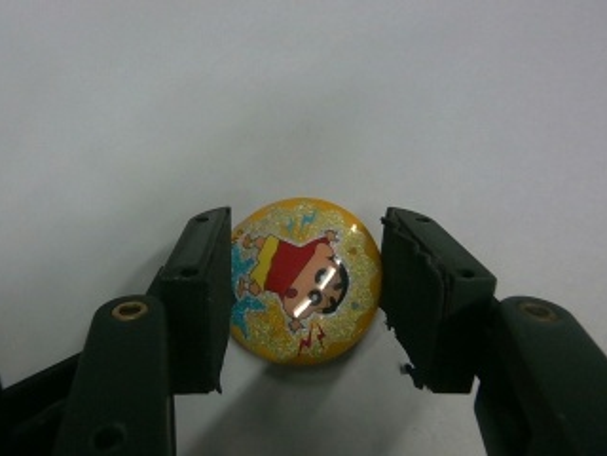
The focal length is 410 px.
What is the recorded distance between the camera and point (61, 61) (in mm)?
135

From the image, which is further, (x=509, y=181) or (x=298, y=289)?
(x=509, y=181)

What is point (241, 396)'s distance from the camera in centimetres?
10.3

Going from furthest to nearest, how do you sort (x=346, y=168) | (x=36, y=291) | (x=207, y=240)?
(x=346, y=168)
(x=36, y=291)
(x=207, y=240)

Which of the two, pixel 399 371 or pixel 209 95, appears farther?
pixel 209 95

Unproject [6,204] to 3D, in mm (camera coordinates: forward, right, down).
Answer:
(114, -88, -7)

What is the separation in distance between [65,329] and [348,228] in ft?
0.26

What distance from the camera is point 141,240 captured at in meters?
0.12

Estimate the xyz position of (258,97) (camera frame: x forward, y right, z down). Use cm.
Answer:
(13.9, -1.5, -4.4)

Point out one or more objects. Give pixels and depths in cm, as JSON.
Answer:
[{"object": "round yellow badge", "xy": [304, 278], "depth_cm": 9.3}]

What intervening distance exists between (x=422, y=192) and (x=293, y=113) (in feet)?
0.16

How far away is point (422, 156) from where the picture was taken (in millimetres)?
137

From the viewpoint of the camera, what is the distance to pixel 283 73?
144 millimetres

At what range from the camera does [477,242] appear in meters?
0.13

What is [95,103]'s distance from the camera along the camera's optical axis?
0.13 meters

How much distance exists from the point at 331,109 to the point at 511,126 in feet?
0.20

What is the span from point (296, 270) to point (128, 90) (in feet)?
0.30

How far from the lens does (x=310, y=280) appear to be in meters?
0.09
